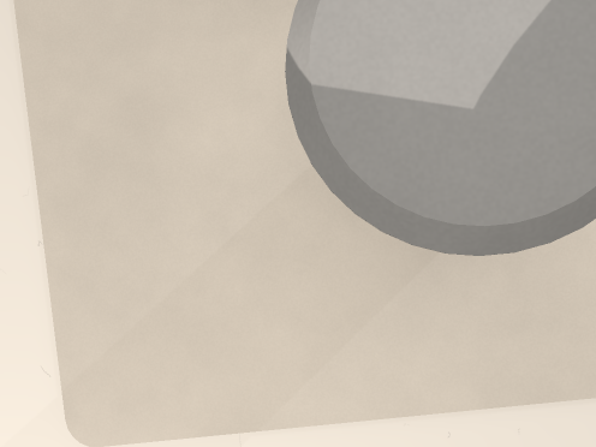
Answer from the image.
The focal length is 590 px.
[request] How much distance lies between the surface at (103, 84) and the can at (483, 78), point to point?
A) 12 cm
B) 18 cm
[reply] B
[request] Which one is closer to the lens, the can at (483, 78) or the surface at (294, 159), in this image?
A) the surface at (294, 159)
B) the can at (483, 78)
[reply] B
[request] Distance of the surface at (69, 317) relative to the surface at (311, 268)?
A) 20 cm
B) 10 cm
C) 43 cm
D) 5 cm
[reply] B
